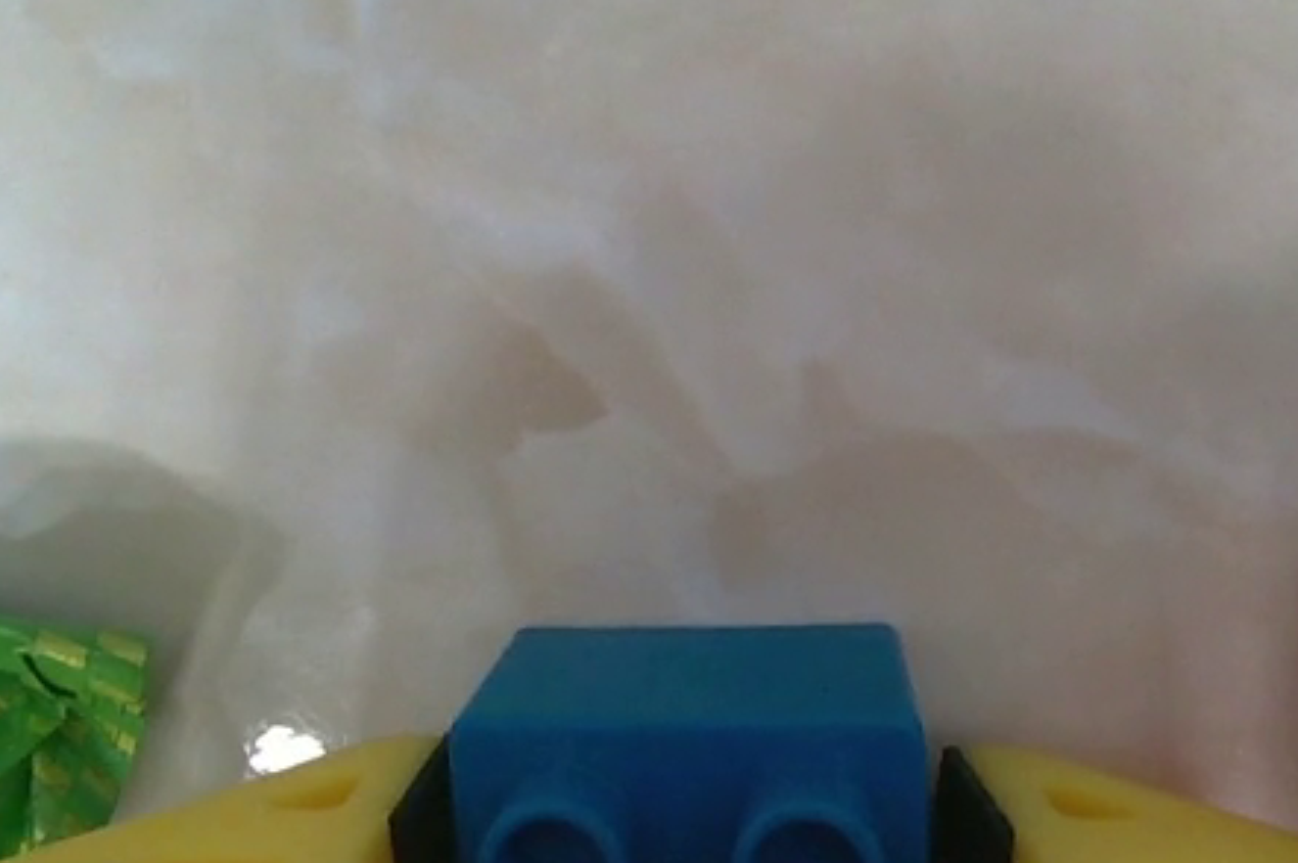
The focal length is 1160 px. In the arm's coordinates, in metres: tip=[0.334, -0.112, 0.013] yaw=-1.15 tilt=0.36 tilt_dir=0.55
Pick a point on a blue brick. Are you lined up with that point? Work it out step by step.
Blue brick: at (685, 838)
Spot straight below the gripper: (704, 798)
Gap right in the picture ≈ -0.001 m
Gap up in the picture ≈ 0.006 m, ignoring height (the point only appears below the landing spot because of the viewpoint)
Picture right, in the arm's axes = (cos(yaw), sin(yaw)) = (cos(-1.15), sin(-1.15)) = (0.408, -0.913)
Picture up, in the arm's axes = (-sin(yaw), cos(yaw)) = (0.913, 0.408)
Move = gap right · picture right + gap up · picture up = -0.001 · (0.408, -0.913) + 0.006 · (0.913, 0.408) = (0.005, 0.003) m
Target = tip + move = (0.334, -0.112) + (0.005, 0.003) = (0.339, -0.109) m
Length of the move = √(0.005² + 0.003²) = 0.006 m
Lined up (within 0.02 m)? 0.006 < 0.02, so yes
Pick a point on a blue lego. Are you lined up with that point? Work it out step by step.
Blue lego: at (682, 735)
Spot straight below the gripper: (704, 798)
Gap right in the picture ≈ -0.001 m
Gap up in the picture ≈ 0.012 m
Picture right, in the arm's axes = (cos(yaw), sin(yaw)) = (cos(-1.15), sin(-1.15)) = (0.408, -0.913)
Picture up, in the arm's axes = (-sin(yaw), cos(yaw)) = (0.913, 0.408)
Move = gap right · picture right + gap up · picture up = -0.001 · (0.408, -0.913) + 0.012 · (0.913, 0.408) = (0.011, 0.006) m
Target = tip + move = (0.334, -0.112) + (0.011, 0.006) = (0.345, -0.106) m
Length of the move = √(0.011² + 0.006²) = 0.013 m
Lined up (within 0.02 m)? 0.013 < 0.02, so yes
